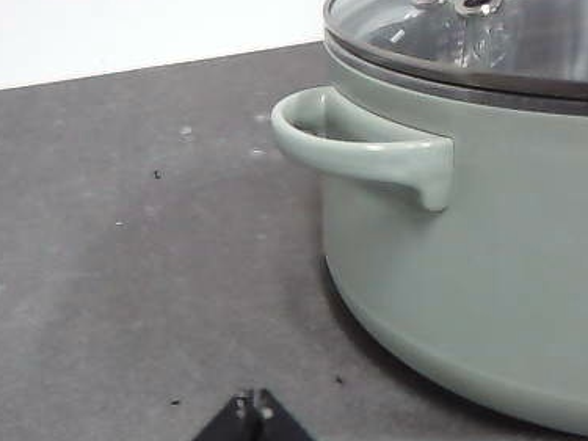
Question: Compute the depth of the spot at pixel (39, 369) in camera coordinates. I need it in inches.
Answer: It's roughly 12.9 in from the lens.

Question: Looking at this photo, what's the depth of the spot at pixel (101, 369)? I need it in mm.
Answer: The depth is 325 mm.

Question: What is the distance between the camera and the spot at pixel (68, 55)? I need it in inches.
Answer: Estimated at 29.4 in.

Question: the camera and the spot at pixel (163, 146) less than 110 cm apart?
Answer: yes

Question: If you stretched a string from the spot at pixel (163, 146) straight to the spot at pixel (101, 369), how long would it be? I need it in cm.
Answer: About 26.4 cm, straight-line.

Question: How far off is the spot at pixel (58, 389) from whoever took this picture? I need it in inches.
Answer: It's about 12.3 in away.

